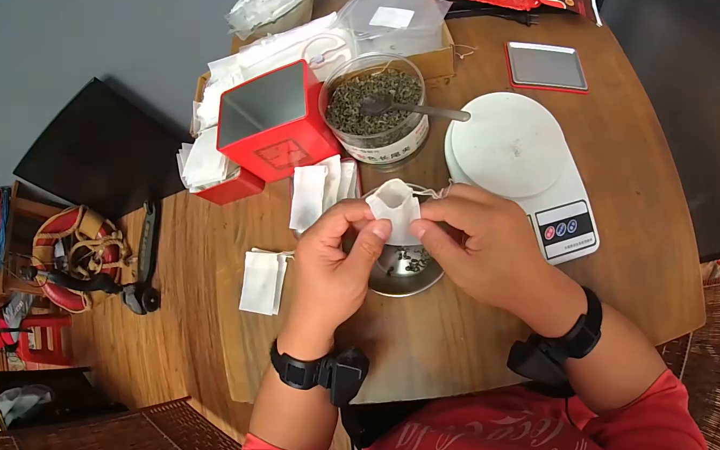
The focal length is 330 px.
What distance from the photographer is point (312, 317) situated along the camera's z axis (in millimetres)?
283

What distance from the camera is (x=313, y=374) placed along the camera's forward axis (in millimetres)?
298

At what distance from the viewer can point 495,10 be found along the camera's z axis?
41.0 centimetres

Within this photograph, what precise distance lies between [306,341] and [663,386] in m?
0.372

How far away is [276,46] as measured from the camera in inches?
17.00

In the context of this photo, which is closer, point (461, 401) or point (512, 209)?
point (512, 209)

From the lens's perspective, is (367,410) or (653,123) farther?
(367,410)

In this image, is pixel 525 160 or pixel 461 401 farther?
pixel 461 401

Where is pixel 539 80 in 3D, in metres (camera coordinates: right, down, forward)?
(0.242, -0.205, 0.377)

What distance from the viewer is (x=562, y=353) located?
0.245m

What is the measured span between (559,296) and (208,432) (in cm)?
132.4

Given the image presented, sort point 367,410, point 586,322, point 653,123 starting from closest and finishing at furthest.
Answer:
point 586,322
point 653,123
point 367,410

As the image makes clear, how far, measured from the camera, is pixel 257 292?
1.357 feet

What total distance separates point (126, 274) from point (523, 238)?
1.873 m

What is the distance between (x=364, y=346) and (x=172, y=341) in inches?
51.86

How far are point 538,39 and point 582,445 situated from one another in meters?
0.550

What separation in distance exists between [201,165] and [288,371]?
26.2 cm

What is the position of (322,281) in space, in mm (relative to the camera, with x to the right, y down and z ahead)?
(-32, 47, 273)

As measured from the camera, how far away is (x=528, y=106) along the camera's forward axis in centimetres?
34.3

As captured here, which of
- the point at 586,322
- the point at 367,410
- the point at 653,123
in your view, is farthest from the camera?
the point at 367,410

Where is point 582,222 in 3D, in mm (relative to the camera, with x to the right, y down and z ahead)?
(255, -6, 319)

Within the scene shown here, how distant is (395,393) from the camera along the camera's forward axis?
35.4 cm

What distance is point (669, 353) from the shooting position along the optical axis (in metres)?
0.611
